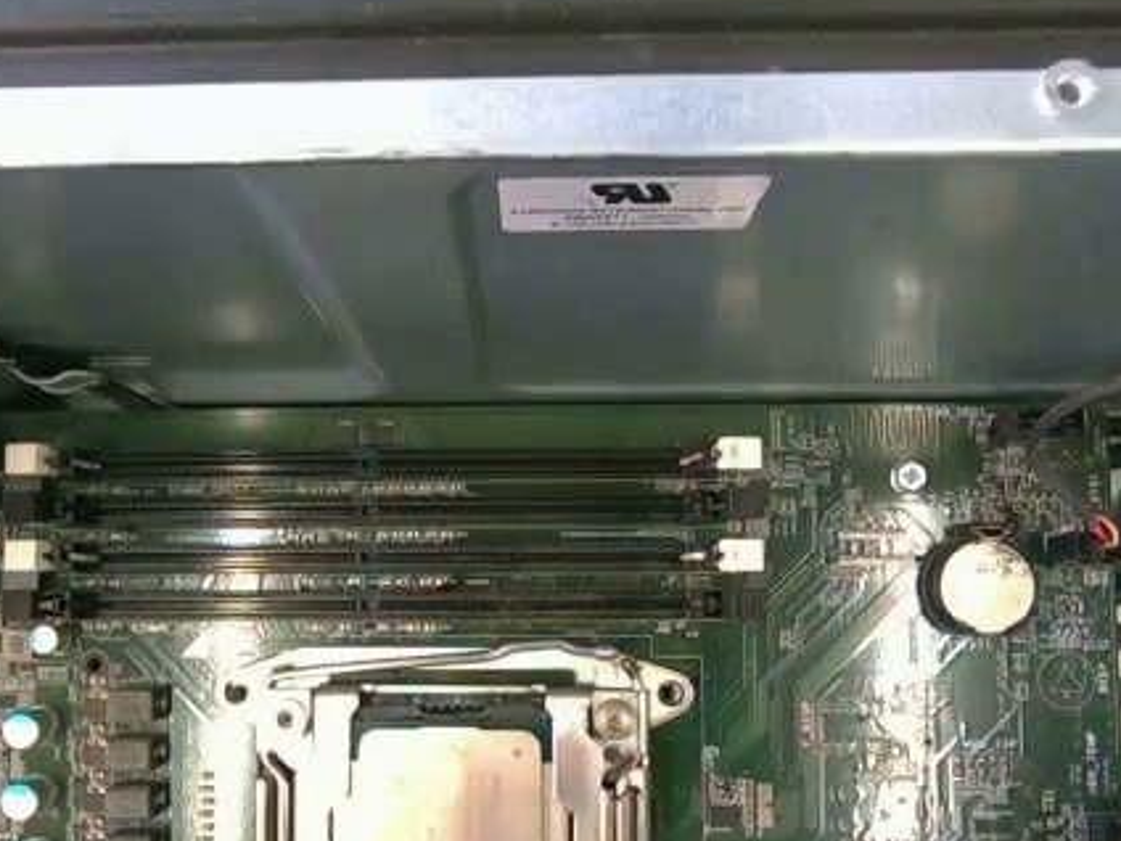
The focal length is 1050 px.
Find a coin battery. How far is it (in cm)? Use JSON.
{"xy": [979, 583], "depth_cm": 22.0}
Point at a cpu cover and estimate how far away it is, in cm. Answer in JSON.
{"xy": [448, 823], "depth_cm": 21.7}
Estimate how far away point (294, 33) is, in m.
0.084
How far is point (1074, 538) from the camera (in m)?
0.217
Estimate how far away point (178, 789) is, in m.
0.227
